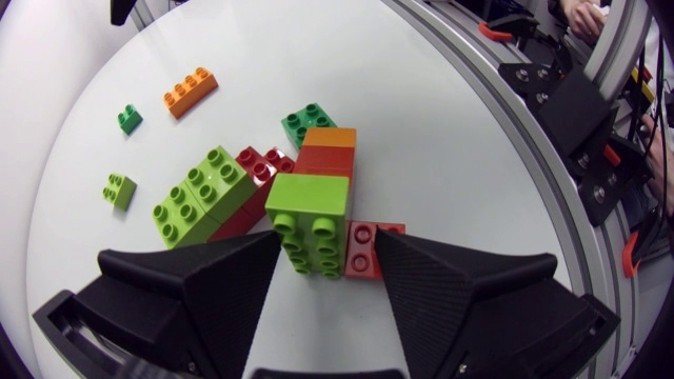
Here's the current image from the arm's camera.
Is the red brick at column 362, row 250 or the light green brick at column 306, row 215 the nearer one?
the light green brick

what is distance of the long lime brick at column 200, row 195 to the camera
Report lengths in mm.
113 millimeters

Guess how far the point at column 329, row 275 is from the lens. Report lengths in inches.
5.1 inches

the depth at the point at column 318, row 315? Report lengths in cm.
12.4 centimeters

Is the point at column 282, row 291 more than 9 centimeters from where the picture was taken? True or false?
true

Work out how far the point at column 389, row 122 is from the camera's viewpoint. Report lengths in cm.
18.7 centimeters

